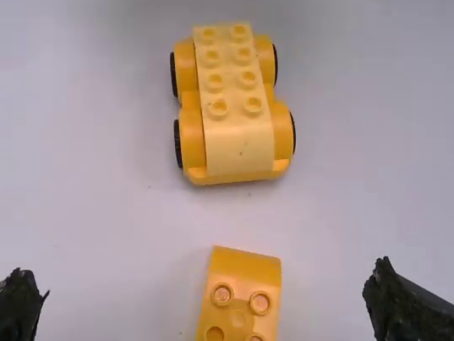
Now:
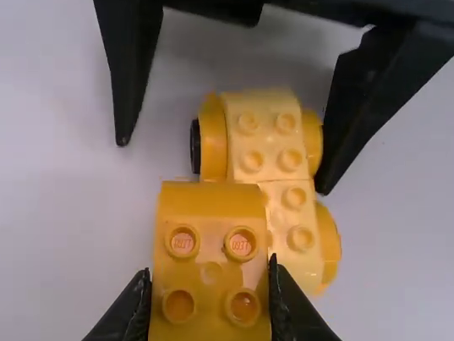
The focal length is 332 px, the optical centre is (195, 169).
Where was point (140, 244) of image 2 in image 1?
[151, 171]
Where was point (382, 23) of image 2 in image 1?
moved
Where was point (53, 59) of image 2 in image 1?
[54, 55]
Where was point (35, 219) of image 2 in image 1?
[59, 170]
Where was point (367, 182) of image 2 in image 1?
[334, 86]
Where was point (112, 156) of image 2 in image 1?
[114, 112]
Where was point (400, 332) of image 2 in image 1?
[397, 193]
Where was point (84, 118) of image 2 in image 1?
[87, 90]
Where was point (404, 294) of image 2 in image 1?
[392, 162]
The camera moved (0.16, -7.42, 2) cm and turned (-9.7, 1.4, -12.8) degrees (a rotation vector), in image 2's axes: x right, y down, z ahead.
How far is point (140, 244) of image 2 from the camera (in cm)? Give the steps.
In image 1: (151, 171)
Lens distortion: small
With the camera's turn undone = (151, 171) rotated by (9.7, -1.4, 12.8) degrees = (149, 104)
Disparity in y = 104 − 244 = -140 px
Pixels from centre = 104 − 169 = -65 px
Depth = (focal length × move down − pixels from centre × move ahead) / disparity = (332 × (-7.42) − (-65) × 2) / (-140) = (-2463.44 − (-130)) / (-140) = -2333.44 / (-140) = 16.7 cm
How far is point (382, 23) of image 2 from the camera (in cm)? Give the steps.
In image 1: it moved, so can't triangulate
Depth by eye ≈ 13.3 cm
